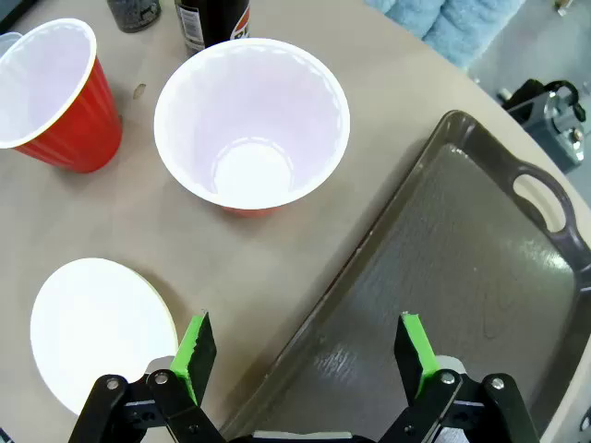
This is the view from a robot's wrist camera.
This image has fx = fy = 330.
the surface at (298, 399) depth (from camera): 0.228 metres
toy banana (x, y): no toy banana in this image
